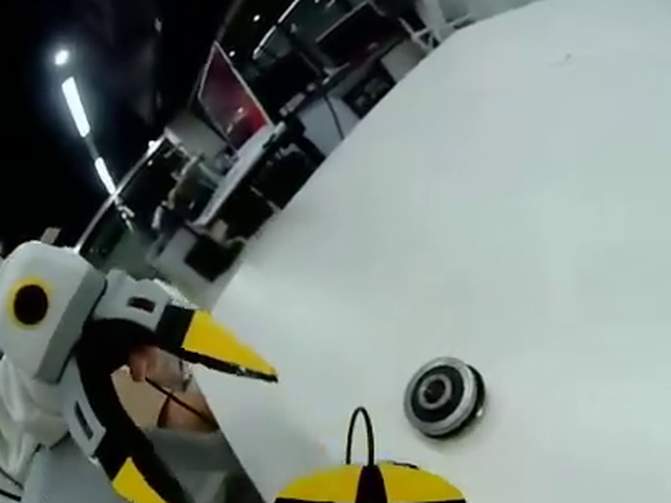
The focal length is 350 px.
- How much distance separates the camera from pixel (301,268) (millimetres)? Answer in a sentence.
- Pixel (301,268) appears at a camera distance of 420 mm.
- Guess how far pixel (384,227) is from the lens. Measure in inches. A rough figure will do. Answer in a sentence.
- From the viewpoint of this photo, pixel (384,227) is 14 in away.
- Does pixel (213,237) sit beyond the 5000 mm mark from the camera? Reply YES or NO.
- NO
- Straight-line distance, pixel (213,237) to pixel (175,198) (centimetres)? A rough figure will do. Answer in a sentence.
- Pixel (213,237) and pixel (175,198) sit about 66 cm from each other.
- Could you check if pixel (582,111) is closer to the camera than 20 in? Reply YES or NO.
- YES
